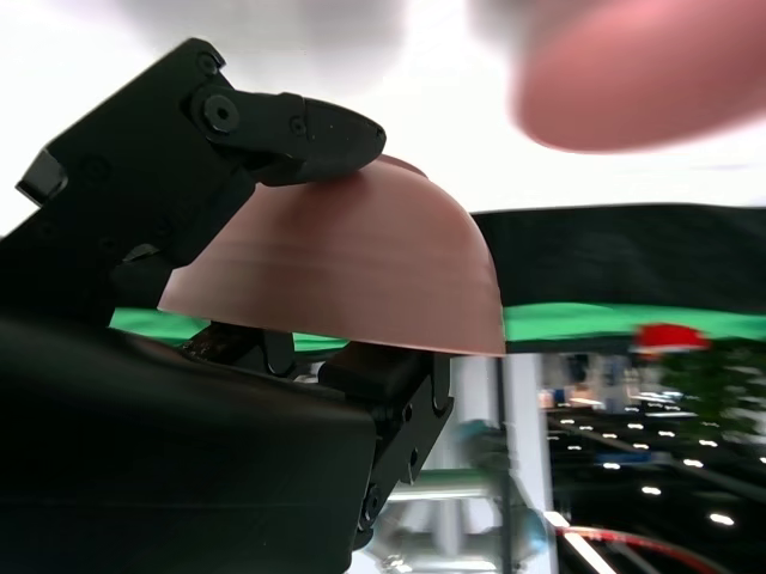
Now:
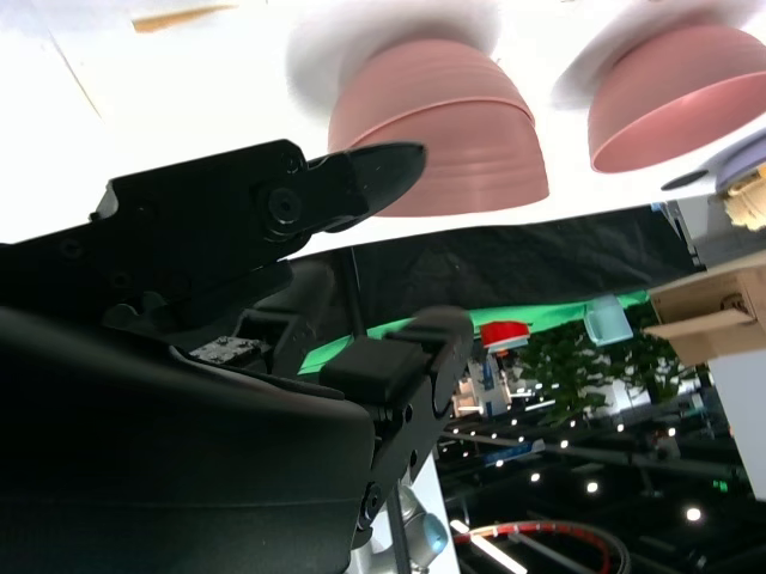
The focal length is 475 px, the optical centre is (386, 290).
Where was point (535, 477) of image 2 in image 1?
[652, 490]
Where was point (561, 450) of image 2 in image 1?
[689, 469]
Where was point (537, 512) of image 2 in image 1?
[648, 528]
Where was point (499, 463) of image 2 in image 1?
[609, 465]
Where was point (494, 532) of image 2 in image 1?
[594, 535]
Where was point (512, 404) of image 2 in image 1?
[639, 407]
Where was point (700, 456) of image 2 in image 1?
out of view
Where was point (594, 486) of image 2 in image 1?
[721, 517]
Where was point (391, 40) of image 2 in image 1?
out of view
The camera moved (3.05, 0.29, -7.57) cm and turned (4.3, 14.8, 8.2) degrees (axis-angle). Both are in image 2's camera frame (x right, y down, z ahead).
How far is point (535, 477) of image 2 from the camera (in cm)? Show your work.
In image 1: (652, 490)
Lens distortion: small
Corrected for the turn = (652, 490) rotated by (-4.3, -14.8, -8.2) degrees = (539, 480)
Parallax in x = 539 − 535 = 4 px, too small to triangulate
Depth ≈ 492.5 cm
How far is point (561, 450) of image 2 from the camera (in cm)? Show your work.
In image 1: (689, 469)
Lens distortion: small
Corrected for the turn = (689, 469) rotated by (-4.3, -14.8, -8.2) degrees = (565, 453)
Parallax in x = 565 − 561 = 4 px, too small to triangulate
Depth ≈ 485.6 cm
